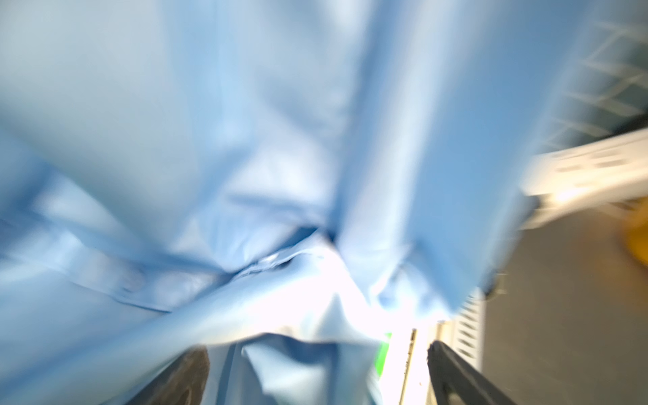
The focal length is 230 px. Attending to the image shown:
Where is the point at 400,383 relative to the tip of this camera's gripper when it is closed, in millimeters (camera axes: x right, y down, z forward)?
(95, 127, 163)

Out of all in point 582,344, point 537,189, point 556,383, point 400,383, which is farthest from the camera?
point 582,344

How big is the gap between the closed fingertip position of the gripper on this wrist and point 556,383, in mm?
401

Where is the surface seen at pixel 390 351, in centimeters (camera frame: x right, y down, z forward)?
(8.8, 15.1, 27.3)

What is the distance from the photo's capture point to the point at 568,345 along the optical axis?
12.67 inches

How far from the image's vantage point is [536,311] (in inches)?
13.26

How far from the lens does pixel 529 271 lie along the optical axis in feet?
1.21

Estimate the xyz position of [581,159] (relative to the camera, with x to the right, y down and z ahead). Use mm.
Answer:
(259, -54, 222)

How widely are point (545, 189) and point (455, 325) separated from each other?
18.4 centimetres

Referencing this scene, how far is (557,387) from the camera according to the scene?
292mm

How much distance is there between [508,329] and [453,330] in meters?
0.09

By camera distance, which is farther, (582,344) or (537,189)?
(582,344)

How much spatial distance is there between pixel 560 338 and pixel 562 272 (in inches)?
4.38

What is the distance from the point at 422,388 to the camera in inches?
10.25

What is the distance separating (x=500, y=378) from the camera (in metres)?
0.28

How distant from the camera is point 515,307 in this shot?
1.096 feet

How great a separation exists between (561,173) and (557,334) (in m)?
0.25

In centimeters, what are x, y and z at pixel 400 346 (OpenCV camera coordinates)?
(10.2, 14.7, 27.7)

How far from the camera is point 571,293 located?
0.36 meters

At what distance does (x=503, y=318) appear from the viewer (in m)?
0.32

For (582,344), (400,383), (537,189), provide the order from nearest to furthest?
(537,189)
(400,383)
(582,344)

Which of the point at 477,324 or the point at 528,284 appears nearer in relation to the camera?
the point at 477,324

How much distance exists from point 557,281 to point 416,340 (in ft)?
0.94

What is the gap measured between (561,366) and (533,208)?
245 millimetres

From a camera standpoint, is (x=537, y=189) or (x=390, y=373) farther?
(x=390, y=373)

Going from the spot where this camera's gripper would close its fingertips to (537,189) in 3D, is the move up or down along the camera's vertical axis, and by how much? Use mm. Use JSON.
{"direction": "up", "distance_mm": 76}
